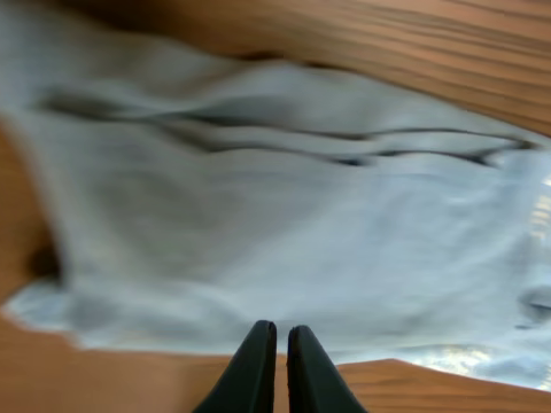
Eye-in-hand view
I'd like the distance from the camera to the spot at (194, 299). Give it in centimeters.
19.5 cm

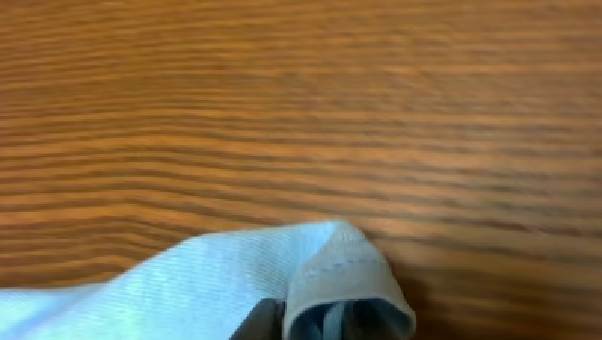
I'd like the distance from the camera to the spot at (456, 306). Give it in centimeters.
10.4 cm

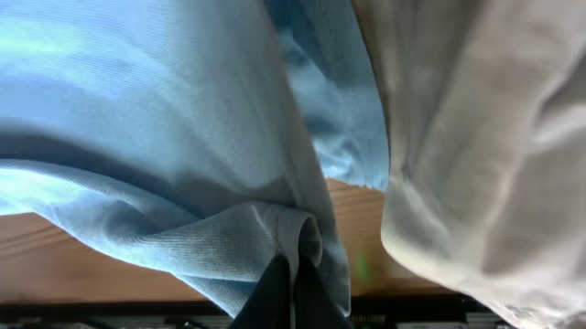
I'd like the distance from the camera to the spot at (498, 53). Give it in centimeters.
7.3 cm

